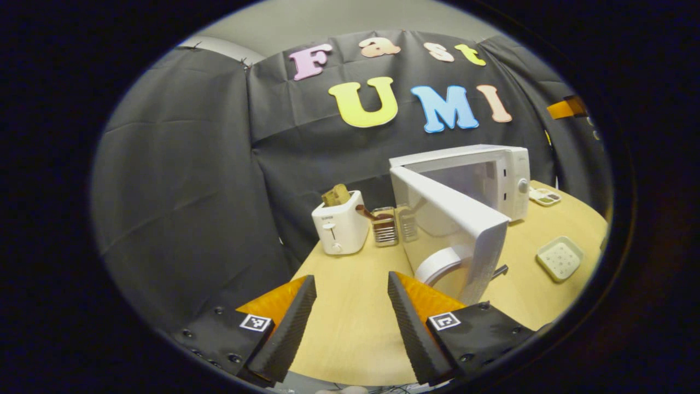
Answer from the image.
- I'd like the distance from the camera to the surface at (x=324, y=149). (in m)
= 0.845
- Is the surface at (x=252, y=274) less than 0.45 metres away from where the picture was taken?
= nope
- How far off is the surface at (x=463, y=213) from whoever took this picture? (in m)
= 0.130
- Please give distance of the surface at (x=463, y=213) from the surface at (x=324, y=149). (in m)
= 0.811
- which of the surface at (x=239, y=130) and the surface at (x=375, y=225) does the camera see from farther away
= surface at (x=239, y=130)
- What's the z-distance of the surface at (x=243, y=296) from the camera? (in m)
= 0.574
